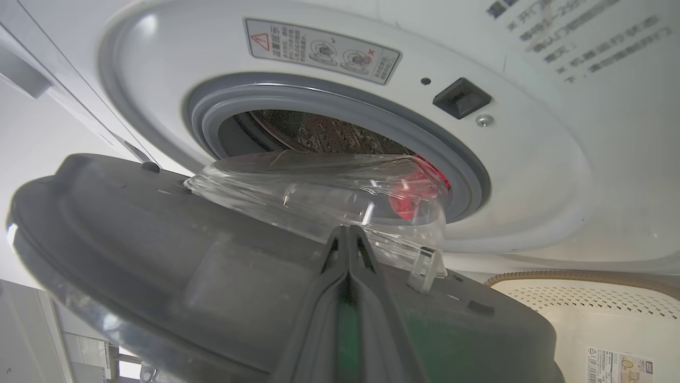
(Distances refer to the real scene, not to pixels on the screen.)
[request] Point (98, 22) and point (528, 273): distance?
[reply] Approx. 54.7 cm
[request] Tell me how far into the scene point (390, 106) sits, measured from the camera.
[reply] Approx. 15.9 cm
[request] Say the depth of point (98, 22).
[reply] Approx. 13.7 cm
[request] Depth reading at point (325, 94)?
[reply] Approx. 16.5 cm
[request] please estimate depth for point (186, 65)
[reply] Approx. 18.2 cm
